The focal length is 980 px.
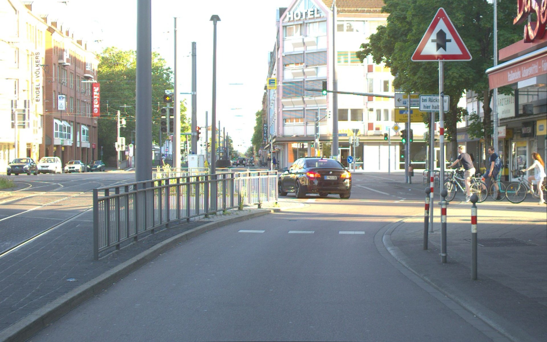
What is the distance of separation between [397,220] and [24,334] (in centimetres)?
1613

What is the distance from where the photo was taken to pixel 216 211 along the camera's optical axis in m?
21.7

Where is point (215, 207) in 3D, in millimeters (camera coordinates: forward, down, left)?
(21520, 886, 1229)

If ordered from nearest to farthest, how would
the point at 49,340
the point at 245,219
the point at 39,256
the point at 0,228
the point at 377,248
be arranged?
1. the point at 49,340
2. the point at 39,256
3. the point at 377,248
4. the point at 0,228
5. the point at 245,219

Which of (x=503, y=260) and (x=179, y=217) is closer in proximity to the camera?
(x=503, y=260)

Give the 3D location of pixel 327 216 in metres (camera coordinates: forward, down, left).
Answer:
(24.32, 1.21, -1.39)

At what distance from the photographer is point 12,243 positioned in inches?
629

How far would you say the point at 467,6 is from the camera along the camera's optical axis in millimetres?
36514

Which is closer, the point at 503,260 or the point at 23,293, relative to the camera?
the point at 23,293

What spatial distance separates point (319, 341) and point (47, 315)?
244 centimetres

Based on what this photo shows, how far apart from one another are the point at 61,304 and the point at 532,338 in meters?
4.35

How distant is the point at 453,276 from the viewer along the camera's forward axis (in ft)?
41.0

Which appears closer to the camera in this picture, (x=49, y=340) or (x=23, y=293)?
(x=49, y=340)

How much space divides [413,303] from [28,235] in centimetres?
932

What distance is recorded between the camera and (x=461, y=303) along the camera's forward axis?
10260mm

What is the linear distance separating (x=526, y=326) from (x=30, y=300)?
15.5ft

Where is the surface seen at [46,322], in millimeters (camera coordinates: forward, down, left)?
(8514, 1344, 1961)

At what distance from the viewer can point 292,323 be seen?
29.6ft

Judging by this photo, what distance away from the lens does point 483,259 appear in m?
14.3

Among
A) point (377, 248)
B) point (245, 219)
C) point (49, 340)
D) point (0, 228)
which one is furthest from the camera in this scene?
point (245, 219)

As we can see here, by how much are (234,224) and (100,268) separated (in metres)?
9.02

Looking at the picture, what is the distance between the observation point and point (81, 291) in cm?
1010

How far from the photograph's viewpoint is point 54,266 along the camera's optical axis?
41.4 ft
